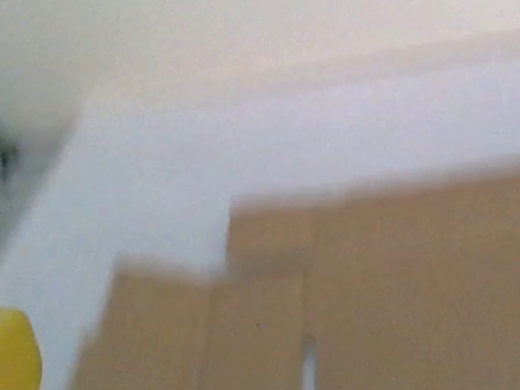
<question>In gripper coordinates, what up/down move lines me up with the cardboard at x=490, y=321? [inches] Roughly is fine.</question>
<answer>6 in down</answer>
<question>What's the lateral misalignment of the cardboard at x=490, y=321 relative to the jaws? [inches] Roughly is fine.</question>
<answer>3 in right</answer>
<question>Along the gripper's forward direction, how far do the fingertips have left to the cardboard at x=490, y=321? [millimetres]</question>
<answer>169 mm</answer>
